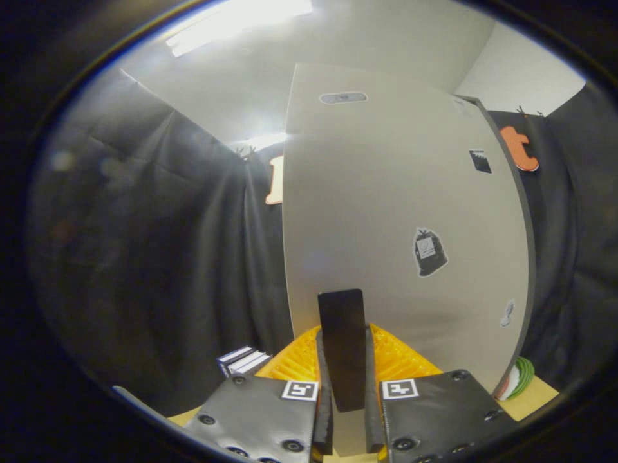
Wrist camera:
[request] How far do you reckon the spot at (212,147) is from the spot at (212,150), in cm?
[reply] 1.7 centimetres.
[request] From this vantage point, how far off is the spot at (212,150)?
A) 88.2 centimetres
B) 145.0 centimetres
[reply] A
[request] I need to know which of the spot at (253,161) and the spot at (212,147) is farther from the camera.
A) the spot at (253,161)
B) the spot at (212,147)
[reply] A
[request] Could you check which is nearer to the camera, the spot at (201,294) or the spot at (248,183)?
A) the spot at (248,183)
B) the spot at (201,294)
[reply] B
